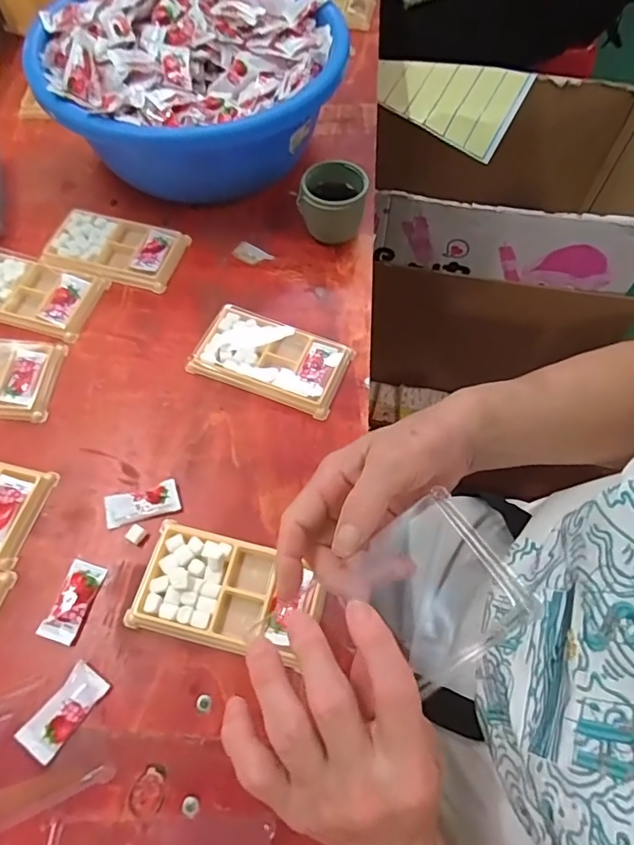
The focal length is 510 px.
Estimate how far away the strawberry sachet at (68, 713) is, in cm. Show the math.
Edges: (97, 673), (28, 753)
True size ≈ 7.2 cm
Size in pixels = √((97 − 28)² + (753 − 673)²) = 106 px
Distance from the camera = focal length × true size ÷ size in pixels = 510 × 7.2 ÷ 106 = 34.6 cm
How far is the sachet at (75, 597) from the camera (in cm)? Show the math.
Edges: (91, 563), (52, 641)
True size ≈ 6.5 cm
Size in pixels = √((91 − 52)² + (641 − 563)²) = 87 px
Distance from the camera = focal length × true size ÷ size in pixels = 510 × 6.5 ÷ 87 = 38.1 cm
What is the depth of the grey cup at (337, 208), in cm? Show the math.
Edges: (332, 160), (332, 245)
True size ≈ 8.9 cm
Size in pixels = 245 − 160 = 85 px
Distance from the camera = focal length × true size ÷ size in pixels = 510 × 8.9 ÷ 85 = 53.4 cm
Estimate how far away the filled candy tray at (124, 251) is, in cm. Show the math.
Edges: (54, 232), (178, 264)
True size ≈ 13.4 cm
Size in pixels = √((178 − 54)² + (264 − 232)²) = 128 px
Distance from the camera = focal length × true size ÷ size in pixels = 510 × 13.4 ÷ 128 = 53.4 cm
